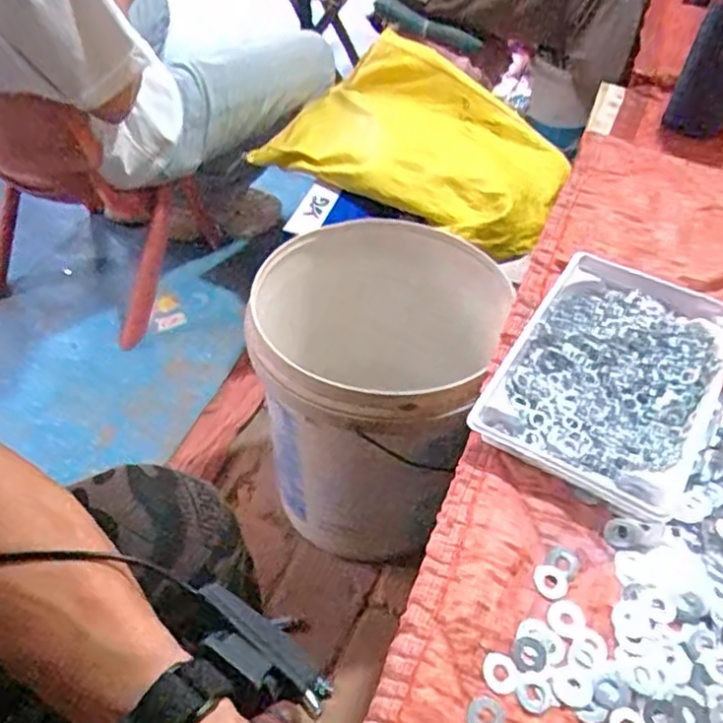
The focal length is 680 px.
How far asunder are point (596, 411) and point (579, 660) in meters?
0.186

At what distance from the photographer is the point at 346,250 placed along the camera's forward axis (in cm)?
88.4

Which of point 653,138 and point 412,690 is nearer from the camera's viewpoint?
point 412,690

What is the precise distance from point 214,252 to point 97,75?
0.504 metres

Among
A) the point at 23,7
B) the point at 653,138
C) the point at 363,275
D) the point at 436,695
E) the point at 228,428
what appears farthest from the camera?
the point at 228,428

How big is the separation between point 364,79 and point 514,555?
84.6 cm

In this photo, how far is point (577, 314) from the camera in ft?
1.923

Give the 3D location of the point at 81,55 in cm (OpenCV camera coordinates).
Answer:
(-30.6, -33.4, 74.3)

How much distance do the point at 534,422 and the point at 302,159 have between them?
644 millimetres

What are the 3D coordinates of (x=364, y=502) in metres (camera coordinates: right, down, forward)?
(0.004, 0.170, 0.816)

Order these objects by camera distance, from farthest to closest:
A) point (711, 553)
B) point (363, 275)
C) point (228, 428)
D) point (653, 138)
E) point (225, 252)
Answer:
1. point (225, 252)
2. point (228, 428)
3. point (363, 275)
4. point (653, 138)
5. point (711, 553)

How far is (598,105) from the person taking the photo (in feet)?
2.547

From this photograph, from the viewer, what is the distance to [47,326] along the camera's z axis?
1.184 m

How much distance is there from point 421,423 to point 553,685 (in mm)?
330

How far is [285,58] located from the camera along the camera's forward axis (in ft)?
3.814

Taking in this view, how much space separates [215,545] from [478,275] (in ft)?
1.699

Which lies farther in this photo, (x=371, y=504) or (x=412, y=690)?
(x=371, y=504)

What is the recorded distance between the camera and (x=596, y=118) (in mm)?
793

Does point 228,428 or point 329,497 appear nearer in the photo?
point 329,497

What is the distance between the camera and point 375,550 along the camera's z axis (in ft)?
2.926

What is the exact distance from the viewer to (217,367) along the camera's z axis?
1150mm

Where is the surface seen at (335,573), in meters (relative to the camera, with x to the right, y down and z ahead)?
(-0.037, 0.297, 0.952)

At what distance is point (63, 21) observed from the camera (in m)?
0.706
